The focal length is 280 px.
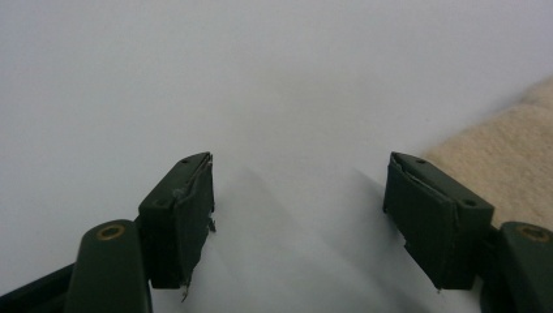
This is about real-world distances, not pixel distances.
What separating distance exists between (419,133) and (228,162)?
0.276ft

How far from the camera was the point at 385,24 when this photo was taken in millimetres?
164

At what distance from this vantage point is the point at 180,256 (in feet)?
0.214

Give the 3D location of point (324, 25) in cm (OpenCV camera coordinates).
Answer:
(2.8, -7.6, 16.4)

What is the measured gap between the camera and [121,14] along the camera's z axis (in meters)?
0.170

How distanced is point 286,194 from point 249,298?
38mm

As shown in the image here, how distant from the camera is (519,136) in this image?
0.388 ft

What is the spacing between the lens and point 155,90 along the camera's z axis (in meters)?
0.139

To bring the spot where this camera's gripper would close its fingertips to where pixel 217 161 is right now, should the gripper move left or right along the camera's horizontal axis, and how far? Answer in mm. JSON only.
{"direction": "left", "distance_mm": 34}

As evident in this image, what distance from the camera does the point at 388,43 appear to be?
6.10 inches

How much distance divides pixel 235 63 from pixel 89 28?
0.306 ft

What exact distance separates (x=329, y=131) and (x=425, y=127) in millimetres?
44

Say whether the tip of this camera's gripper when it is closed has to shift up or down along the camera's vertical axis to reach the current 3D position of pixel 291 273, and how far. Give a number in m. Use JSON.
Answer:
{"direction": "down", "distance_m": 0.034}

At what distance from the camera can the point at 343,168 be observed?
11.7 cm

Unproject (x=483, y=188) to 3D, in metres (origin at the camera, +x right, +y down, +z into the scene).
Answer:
(0.079, 0.012, 0.107)

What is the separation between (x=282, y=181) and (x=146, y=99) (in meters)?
0.078

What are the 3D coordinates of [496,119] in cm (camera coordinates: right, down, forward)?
(9.9, -1.7, 12.7)

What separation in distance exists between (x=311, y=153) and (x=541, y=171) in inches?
3.51

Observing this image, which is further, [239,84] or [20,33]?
[20,33]

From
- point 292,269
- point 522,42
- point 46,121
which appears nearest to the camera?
point 292,269

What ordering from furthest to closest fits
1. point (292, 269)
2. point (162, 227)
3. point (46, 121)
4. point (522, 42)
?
point (522, 42) → point (46, 121) → point (292, 269) → point (162, 227)

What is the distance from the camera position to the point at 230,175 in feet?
0.379

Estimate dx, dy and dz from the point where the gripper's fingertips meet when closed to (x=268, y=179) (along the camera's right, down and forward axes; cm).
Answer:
(-1.2, 0.3, 0.2)

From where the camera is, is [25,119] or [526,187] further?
[25,119]

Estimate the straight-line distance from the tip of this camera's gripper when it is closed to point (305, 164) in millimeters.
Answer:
7

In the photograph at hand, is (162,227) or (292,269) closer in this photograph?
(162,227)

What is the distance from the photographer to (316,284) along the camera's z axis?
9.5 centimetres
